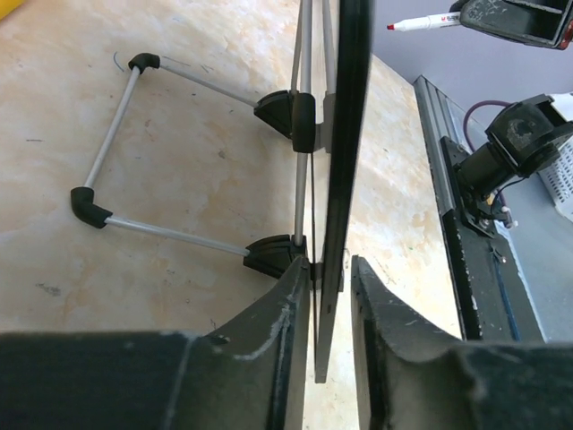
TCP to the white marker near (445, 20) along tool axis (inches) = 8.8
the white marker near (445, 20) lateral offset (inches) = right by 3.5
